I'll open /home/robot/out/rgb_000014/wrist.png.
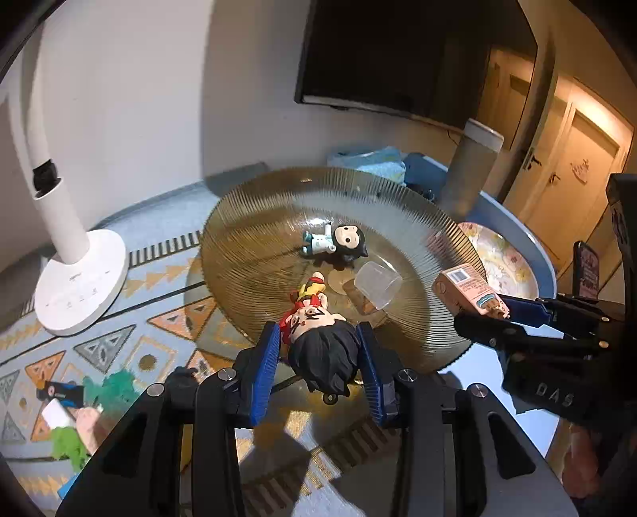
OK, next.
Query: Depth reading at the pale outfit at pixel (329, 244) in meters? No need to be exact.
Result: Around 0.26 m
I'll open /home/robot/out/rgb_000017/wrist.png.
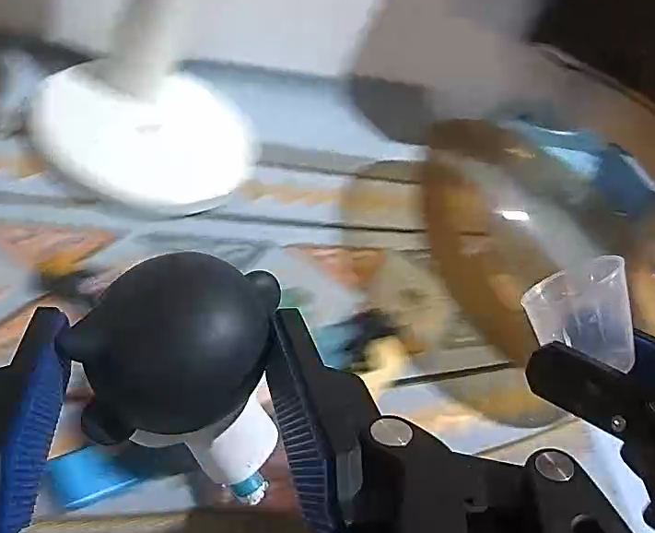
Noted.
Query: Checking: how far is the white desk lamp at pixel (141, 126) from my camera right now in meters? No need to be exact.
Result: Around 0.36 m
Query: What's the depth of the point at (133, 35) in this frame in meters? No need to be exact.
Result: Around 0.34 m
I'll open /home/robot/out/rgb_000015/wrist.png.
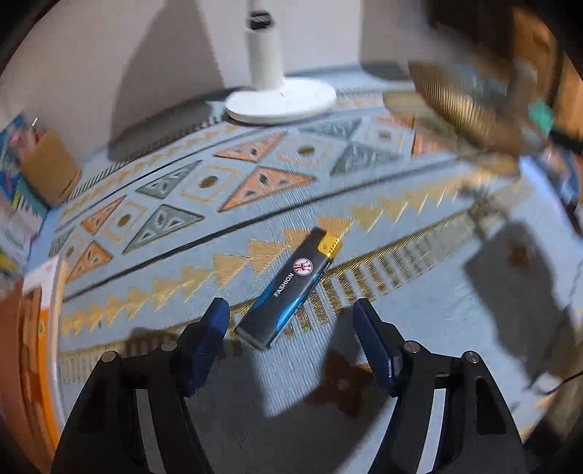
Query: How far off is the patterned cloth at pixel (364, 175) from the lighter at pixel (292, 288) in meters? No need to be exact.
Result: Around 0.12 m
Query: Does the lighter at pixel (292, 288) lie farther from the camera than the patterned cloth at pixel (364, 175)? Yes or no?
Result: No
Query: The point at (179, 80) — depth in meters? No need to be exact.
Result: Around 0.26 m
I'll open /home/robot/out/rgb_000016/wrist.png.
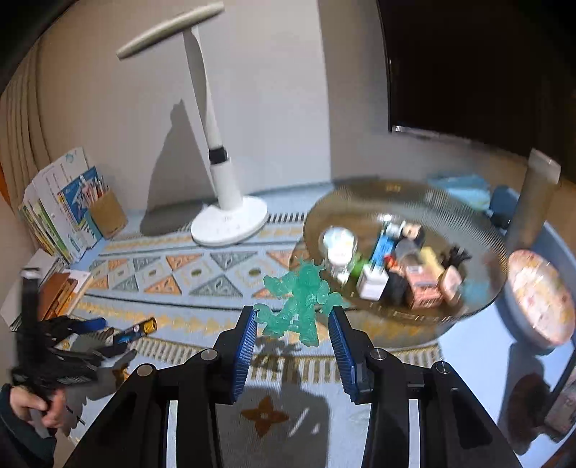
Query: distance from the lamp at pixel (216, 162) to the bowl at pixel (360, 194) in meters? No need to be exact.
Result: Around 0.26 m
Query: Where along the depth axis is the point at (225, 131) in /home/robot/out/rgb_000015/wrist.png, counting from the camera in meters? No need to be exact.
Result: Around 0.25 m
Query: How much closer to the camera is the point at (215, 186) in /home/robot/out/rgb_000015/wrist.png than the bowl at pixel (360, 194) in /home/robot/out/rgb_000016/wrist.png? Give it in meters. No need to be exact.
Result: 0.16 m
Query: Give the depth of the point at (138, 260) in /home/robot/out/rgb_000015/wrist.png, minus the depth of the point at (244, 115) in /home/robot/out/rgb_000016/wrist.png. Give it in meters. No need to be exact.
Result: -0.24 m
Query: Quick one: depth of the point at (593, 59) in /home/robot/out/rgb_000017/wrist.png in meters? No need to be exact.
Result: Around 0.47 m
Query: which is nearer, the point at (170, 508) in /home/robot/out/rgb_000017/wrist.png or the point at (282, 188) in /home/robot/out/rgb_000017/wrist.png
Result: The point at (170, 508) in /home/robot/out/rgb_000017/wrist.png
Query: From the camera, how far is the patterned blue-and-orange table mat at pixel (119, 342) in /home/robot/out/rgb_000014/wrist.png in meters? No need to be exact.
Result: Around 0.17 m
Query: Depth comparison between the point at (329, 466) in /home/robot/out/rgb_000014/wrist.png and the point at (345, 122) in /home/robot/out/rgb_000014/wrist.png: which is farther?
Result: The point at (345, 122) in /home/robot/out/rgb_000014/wrist.png
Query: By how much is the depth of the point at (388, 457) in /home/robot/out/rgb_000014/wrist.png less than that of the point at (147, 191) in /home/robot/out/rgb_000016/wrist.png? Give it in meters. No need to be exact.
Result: 0.34 m
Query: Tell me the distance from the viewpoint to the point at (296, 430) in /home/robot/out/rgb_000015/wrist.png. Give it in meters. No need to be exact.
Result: Around 0.09 m
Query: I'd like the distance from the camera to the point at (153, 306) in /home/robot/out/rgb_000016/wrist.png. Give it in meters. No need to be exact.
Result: Around 0.27 m
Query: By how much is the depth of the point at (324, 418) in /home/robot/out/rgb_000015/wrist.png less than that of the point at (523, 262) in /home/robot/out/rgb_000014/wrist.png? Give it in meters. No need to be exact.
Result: 0.22 m
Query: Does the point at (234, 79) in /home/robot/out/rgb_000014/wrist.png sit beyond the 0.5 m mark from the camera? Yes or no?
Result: No
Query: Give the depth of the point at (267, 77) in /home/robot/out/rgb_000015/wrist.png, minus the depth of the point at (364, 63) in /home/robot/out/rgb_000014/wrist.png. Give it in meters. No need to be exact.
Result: 0.04 m
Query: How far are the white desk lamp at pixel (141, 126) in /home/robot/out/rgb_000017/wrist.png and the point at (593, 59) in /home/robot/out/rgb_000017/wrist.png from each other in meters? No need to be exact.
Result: Around 0.41 m
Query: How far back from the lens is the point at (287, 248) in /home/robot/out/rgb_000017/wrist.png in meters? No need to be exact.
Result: Around 0.38 m
